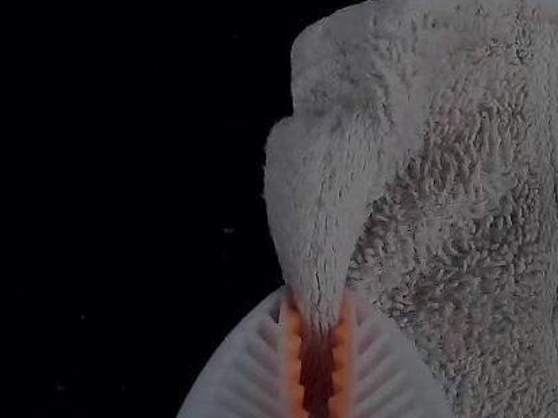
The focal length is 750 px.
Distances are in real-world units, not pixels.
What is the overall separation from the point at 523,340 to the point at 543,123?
1.88 inches

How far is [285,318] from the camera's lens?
0.12 m

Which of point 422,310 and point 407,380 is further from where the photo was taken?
point 422,310

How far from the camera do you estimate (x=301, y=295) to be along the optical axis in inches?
4.99

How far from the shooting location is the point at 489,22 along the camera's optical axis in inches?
5.92

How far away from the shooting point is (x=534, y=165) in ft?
0.51

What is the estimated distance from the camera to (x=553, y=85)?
155 millimetres

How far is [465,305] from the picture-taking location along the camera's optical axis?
5.95 inches

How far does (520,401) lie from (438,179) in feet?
0.17

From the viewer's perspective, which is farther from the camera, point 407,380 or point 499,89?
point 499,89

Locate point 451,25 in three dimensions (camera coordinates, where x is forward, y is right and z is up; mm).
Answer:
(147, 36, 38)

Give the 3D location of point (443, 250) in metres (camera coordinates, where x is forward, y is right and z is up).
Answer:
(0.151, 0.034, -0.009)

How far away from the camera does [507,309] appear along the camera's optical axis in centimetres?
15.3

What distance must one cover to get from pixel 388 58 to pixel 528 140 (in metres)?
0.04

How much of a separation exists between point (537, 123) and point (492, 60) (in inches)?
0.68

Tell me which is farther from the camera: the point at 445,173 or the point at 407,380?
the point at 445,173

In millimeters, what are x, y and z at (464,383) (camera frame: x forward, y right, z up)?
(149, 39, -37)

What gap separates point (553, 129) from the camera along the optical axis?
15.5 centimetres

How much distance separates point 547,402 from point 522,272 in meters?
0.03

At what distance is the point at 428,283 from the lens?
15.0 centimetres
